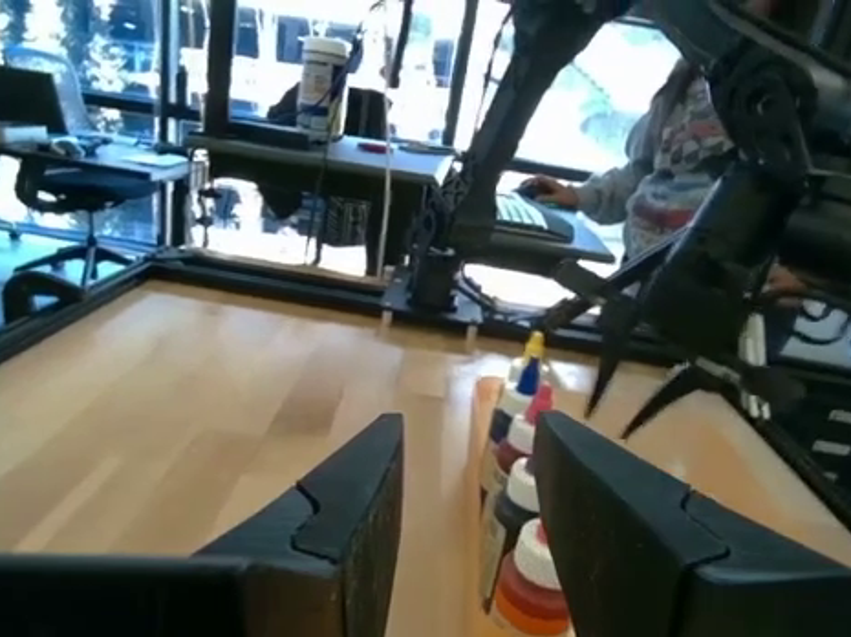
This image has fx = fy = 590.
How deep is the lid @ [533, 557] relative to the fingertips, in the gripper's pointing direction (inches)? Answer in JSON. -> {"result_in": 4.1}
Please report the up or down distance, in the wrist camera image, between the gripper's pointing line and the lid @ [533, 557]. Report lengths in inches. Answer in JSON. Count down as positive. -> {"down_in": 4.6}
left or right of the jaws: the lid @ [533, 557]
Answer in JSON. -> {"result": "right"}
